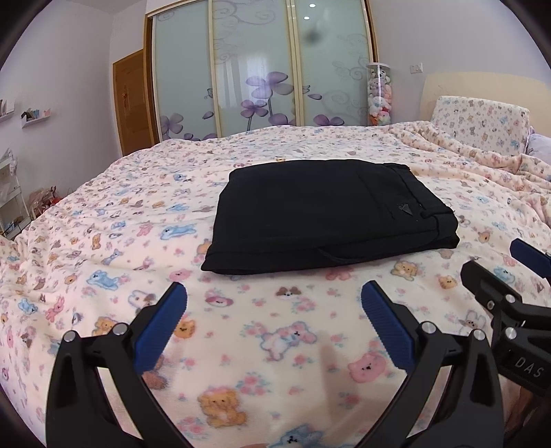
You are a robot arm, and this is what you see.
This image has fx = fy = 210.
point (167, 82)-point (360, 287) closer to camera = point (360, 287)
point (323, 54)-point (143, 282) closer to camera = point (143, 282)
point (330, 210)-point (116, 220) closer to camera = point (330, 210)
